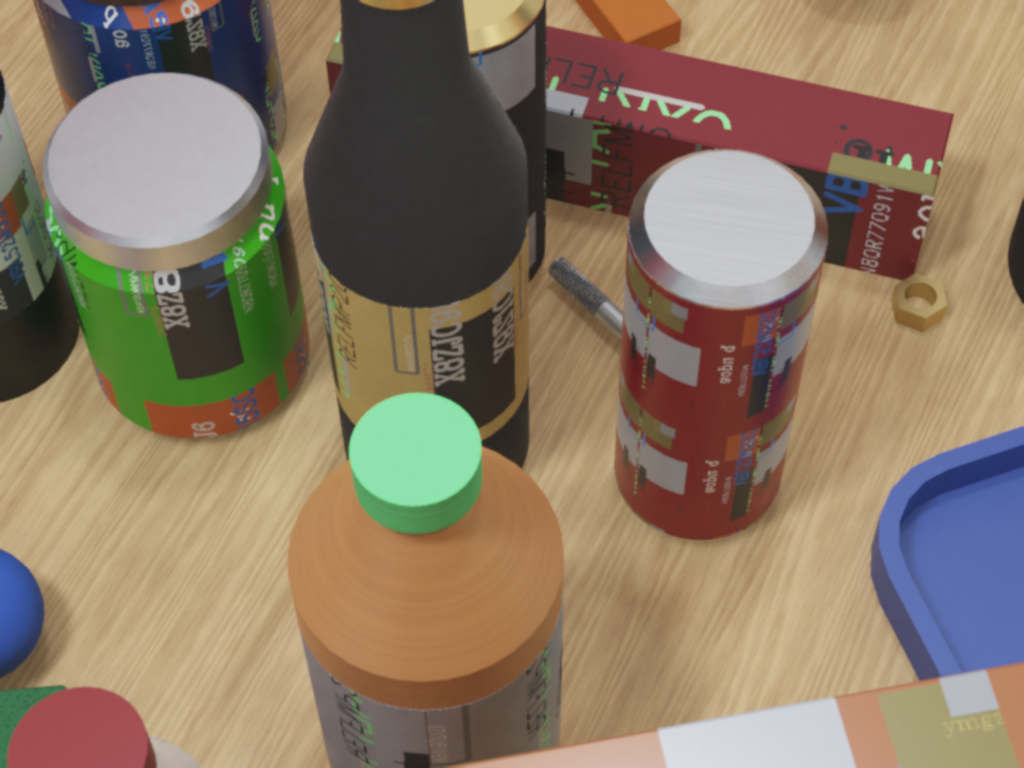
Along the viewing direction, how far away is the jar located at (178, 253)? Reply in plain English.
=> It's 0.580 meters away.
The nut located at (923, 291) is further than the spot at pixel (554, 618) by how much? Reply in plain English.
=> by 0.178 meters
Roughly how far is the can located at (714, 339) from the bottle located at (429, 596) in the actual scene? Reply in plain English.
=> Straight line: 0.115 meters.
Please report the distance between the lens and the spot at pixel (464, 335). Reply in plain English.
=> Roughly 0.565 meters from the viewpoint.
Is it the bottle located at (429, 596) or the spot at pixel (949, 114) that's closer to the camera? Reply in plain English.
=> Closer: the bottle located at (429, 596)
From where this photo was taken, how far away is the can located at (714, 339)? Reply in plain English.
=> Its depth is about 0.543 meters.
What's the as-the-crow-flies distance from the spot at pixel (464, 335) to the spot at pixel (553, 538)? Reply in plain English.
=> 0.082 meters
